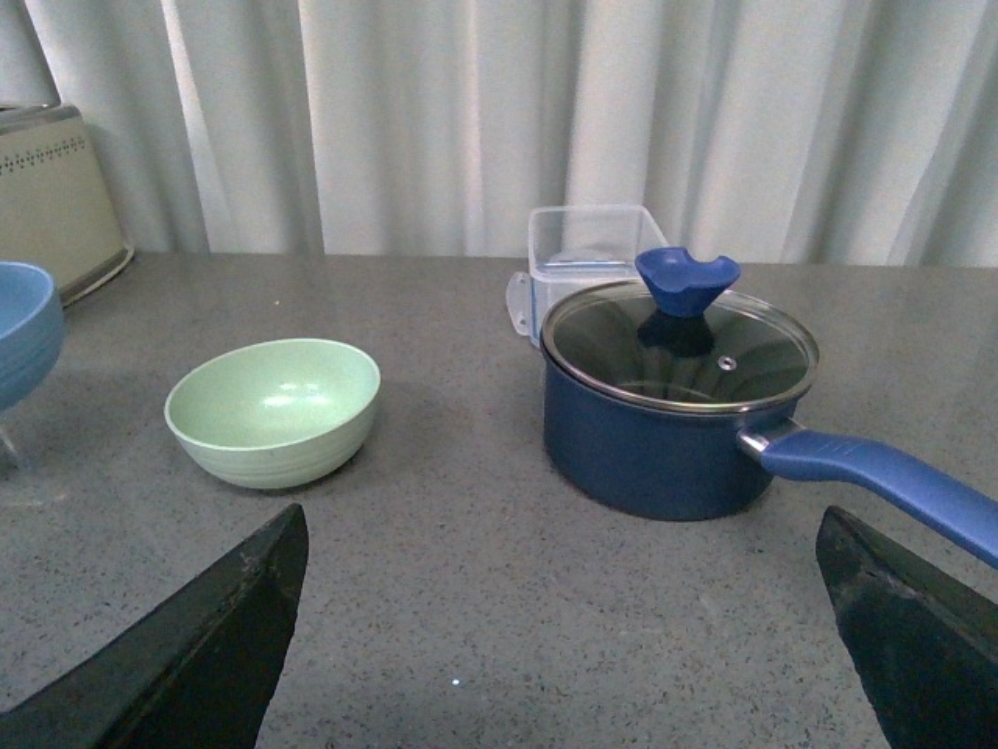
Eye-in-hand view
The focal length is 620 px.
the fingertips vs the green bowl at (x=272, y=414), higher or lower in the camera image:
lower
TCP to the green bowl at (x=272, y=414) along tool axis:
301 millimeters
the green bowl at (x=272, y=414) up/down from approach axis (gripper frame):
down by 175 millimeters
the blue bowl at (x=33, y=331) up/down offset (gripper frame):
down by 81 millimeters
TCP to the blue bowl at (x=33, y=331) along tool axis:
241 millimeters
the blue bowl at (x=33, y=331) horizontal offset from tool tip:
left by 275 millimeters
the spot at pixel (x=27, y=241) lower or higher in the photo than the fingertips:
higher
